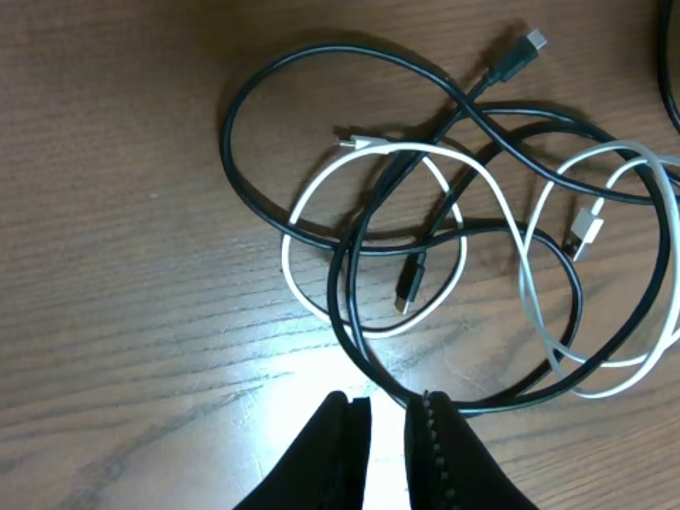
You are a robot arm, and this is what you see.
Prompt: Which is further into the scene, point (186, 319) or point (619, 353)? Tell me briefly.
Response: Point (619, 353) is deeper.

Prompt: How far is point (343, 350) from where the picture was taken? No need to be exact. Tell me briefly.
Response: I'd say 23 cm.

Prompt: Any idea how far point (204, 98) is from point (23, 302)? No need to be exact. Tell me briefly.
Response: Roughly 11 cm.

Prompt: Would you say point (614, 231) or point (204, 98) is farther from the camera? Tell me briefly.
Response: It would be point (614, 231).

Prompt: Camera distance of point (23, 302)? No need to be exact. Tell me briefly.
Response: I'd say 21 cm.

